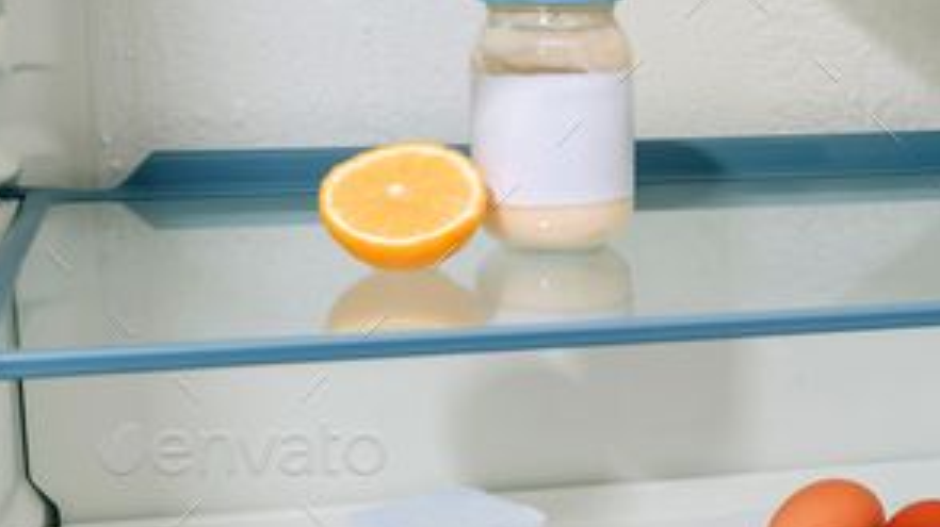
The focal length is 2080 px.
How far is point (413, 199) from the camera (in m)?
1.183
